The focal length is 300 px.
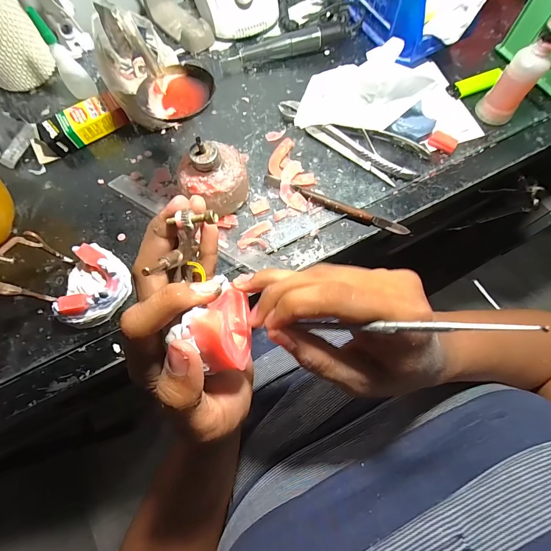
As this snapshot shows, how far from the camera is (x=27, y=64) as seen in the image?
0.397m

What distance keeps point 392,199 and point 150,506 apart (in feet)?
1.277

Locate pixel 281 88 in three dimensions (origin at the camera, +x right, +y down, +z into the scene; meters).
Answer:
(0.008, -0.258, 0.414)

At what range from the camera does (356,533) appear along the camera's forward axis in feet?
0.618

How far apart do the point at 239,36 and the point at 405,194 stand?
0.330 metres

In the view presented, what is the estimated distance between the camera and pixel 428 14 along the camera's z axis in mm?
375

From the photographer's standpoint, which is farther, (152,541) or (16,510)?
(16,510)

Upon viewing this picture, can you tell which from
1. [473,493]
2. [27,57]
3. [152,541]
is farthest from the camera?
[27,57]

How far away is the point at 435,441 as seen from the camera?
21.8 centimetres

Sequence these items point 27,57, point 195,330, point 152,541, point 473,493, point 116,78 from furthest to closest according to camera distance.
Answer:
point 27,57 > point 116,78 > point 152,541 > point 473,493 > point 195,330

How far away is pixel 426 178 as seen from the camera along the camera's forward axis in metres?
0.360

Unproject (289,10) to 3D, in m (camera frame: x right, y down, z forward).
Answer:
(0.021, -0.400, 0.455)

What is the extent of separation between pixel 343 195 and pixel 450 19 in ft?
0.819

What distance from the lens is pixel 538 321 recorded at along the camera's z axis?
287 mm

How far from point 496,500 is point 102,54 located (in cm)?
50.9

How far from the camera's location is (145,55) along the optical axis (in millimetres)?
276

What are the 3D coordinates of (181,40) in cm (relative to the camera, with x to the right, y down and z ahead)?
(-13.5, -33.7, 43.3)

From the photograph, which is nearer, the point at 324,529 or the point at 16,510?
the point at 324,529

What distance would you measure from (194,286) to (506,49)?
527mm

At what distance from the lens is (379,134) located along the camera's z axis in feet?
1.231

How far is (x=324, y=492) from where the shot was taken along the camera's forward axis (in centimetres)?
21.7

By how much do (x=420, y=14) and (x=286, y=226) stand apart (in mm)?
295

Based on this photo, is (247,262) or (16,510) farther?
(16,510)
